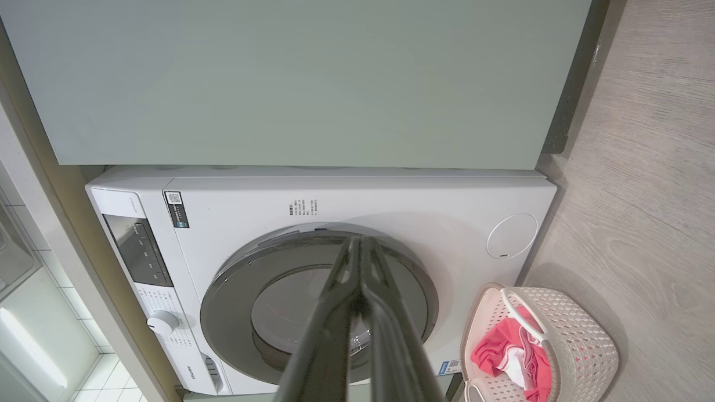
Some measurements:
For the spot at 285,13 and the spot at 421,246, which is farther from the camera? The spot at 421,246 is deeper.
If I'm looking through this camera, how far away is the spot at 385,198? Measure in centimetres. 50.6 cm from the camera.
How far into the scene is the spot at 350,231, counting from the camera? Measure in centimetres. The depth is 51.3 cm.
